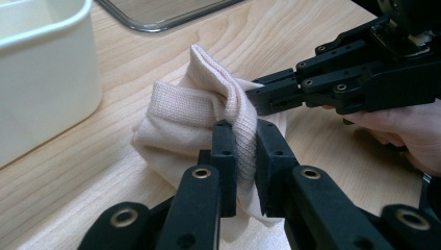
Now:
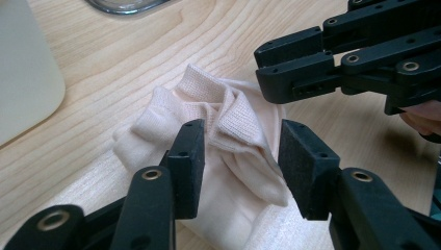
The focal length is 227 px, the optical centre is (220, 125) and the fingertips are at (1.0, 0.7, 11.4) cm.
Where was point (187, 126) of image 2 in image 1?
[219, 126]
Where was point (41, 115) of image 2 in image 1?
[81, 115]
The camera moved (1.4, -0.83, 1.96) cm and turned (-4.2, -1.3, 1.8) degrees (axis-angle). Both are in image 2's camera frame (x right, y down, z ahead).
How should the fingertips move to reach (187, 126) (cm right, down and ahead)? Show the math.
Same point in image 1: (219, 126)
Lens distortion: small
With the camera's turn undone = (219, 126) rotated by (4.2, 1.3, -1.8) degrees = (224, 109)
Parallax in x = 224 - 187 = 37 px
Pixels from centre = 224 - 220 = 4 px
Depth = (focal length × move right - pixels from centre × move ahead) / parallax = (227 × 1.4 - 4 × 1.96) / 37 = (317.8 - 7.84) / 37 = 309.96 / 37 = 8.4 cm
Right of the camera = (x - centre x) × depth / focal length = (187 - 220) × 8.4 / 227 = -1.2 cm
Down from the camera = (y - centre y) × depth / focal length = (126 - 125) × 8.4 / 227 = 0.0 cm
From the fingertips = (right, down, depth) - fingertips = (-1.2, 0.0, 8.4) - (1.0, 0.7, 11.4) = (-2.2, -0.7, -3.0) cm
Between the fingers? maybe
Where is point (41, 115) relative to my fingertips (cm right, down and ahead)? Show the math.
Same point in image 1: (81, 115)
Lens distortion: small
With the camera's turn undone = (81, 115) rotated by (4.2, 1.3, -1.8) degrees = (87, 103)
Parallax in x = 87 - 41 = 46 px
Pixels from centre = 87 - 220 = -133 px
Depth = (focal length × move right - pixels from centre × move ahead) / parallax = (227 × 1.4 - (-133) × 1.96) / 46 = (317.8 - (-260.68)) / 46 = 578.48 / 46 = 12.6 cm
Right of the camera ≈ -10.1 cm
Down from the camera ≈ -0.6 cm
From the fingertips = (right, down, depth) - fingertips = (-10.1, -0.6, 12.6) - (1.0, 0.7, 11.4) = (-11.1, -1.3, 1.2) cm
Between the fingers? no
